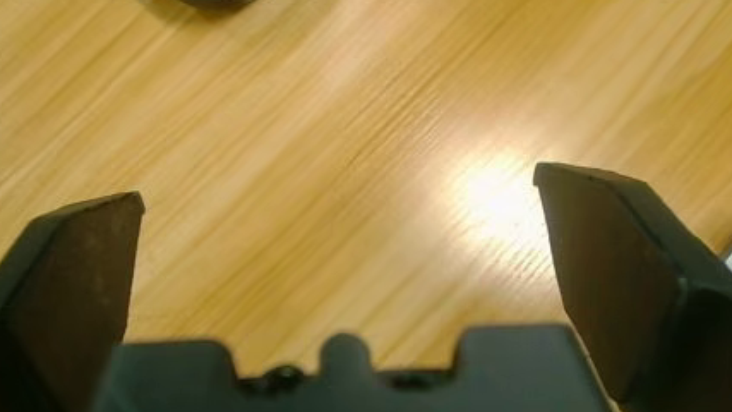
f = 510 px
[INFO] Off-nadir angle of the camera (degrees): 10°
